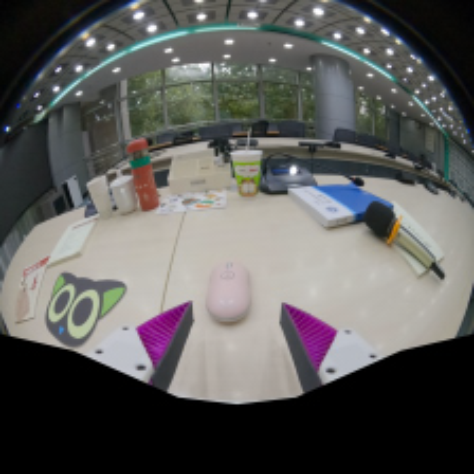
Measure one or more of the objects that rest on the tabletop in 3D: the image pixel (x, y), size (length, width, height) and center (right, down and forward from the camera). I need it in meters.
- pink computer mouse: [227, 299]; [0.089, 0.054, 0.031]; [-0.010, 0.076, 0.245] m

